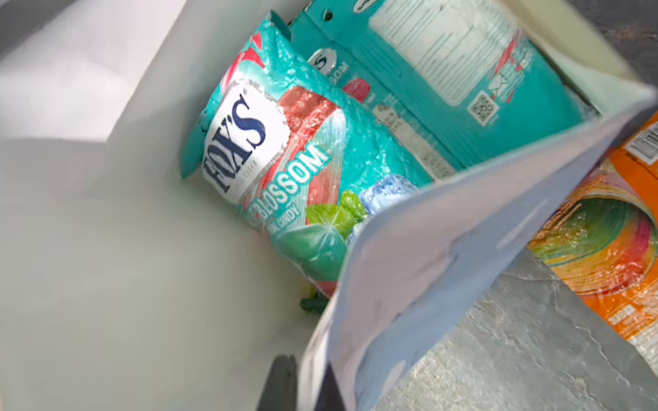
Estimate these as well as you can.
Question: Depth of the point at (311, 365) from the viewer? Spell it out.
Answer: Nine centimetres.

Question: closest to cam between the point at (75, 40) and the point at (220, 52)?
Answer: The point at (75, 40).

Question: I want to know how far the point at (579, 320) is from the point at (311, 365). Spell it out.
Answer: Twenty-five centimetres.

